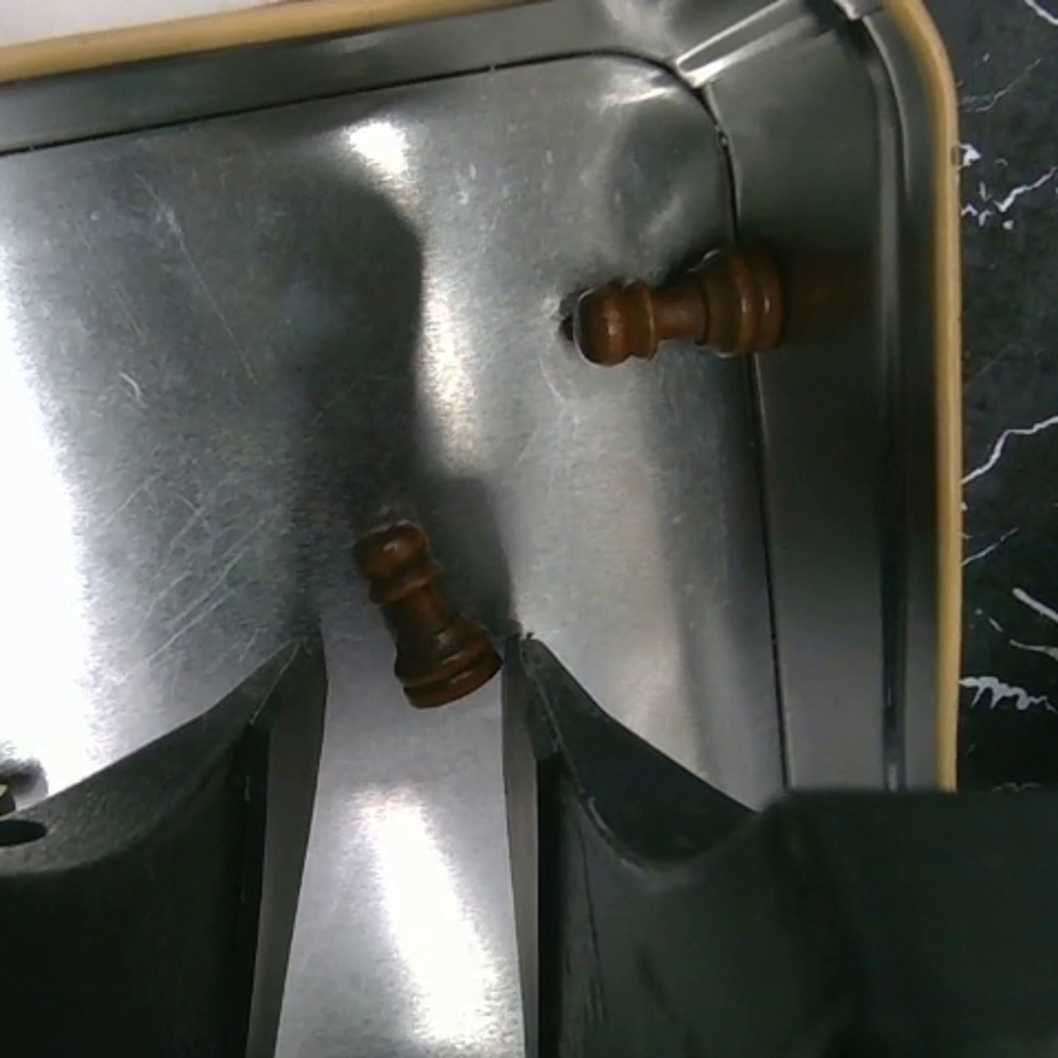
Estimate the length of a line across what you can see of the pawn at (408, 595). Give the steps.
Real span ≈ 2.8 cm
Endpoints: (374, 532), (463, 695)
Span in the image = √((463 - 374)² + (695 - 532)²) = 186 px
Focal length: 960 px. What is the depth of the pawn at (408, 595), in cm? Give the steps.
Depth = focal length · real span / span in the image = 960 · 2.8 / 186 = 14.5 cm
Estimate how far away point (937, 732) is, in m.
0.11
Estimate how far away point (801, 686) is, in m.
0.16
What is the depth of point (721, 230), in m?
0.14
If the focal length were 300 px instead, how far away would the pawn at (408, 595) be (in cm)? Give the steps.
Depth = focal length · real span / span in the image = 300 · 2.8 / 186 = 4.5 cm
